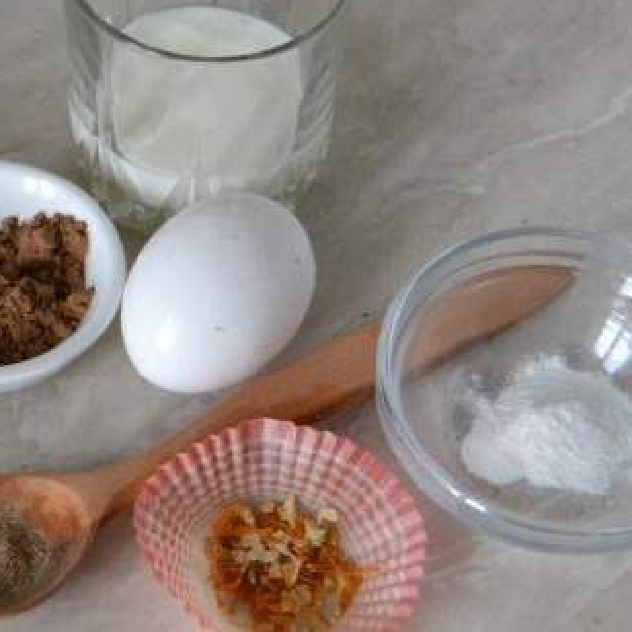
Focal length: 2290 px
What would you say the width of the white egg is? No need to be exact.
about 0.05m

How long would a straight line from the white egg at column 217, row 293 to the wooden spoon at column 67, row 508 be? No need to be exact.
about 0.07m

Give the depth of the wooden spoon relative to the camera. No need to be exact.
about 0.60m

